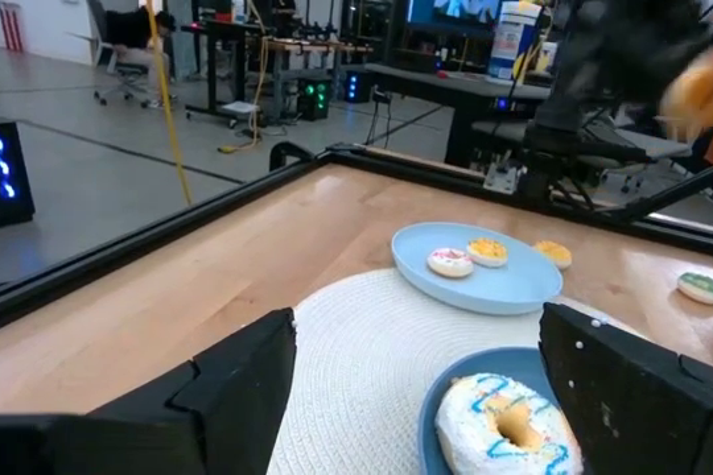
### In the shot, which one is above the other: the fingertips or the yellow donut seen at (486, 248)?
The yellow donut seen at (486, 248)

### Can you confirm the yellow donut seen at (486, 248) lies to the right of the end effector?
Yes

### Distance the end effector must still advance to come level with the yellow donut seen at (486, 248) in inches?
14.4 in

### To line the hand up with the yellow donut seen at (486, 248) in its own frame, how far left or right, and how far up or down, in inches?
4.7 in to the right, 4.8 in down

